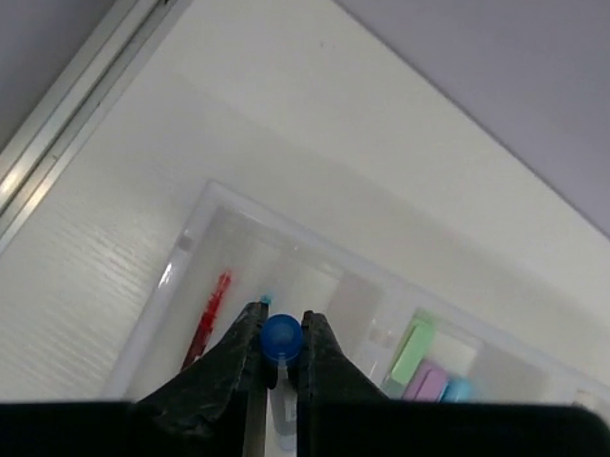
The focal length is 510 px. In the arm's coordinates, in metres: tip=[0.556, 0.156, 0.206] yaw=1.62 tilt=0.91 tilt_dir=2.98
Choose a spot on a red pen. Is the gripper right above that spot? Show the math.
Red pen: at (210, 313)
Spot straight below the gripper: (225, 288)
Offset right in the picture: about -0.009 m
Offset up in the picture: about -0.016 m
Picture right, in the arm's axes = (cos(yaw), sin(yaw)) = (cos(1.62), sin(1.62)) = (-0.049, 0.999)
Picture up, in the arm's axes = (-sin(yaw), cos(yaw)) = (-0.999, -0.049)
Move = offset right * picture right + offset up * picture up = -0.009 * (-0.049, 0.999) + (-0.016) * (-0.999, -0.049) = (0.016, -0.008) m
Target = tip + move = (0.556, 0.156) + (0.016, -0.008) = (0.572, 0.148) m
Distance to move = sqrt(0.016^2 + (-0.008)^2) = 0.018 m
Lined up (within 0.02 m)? 0.018 < 0.02, so yes
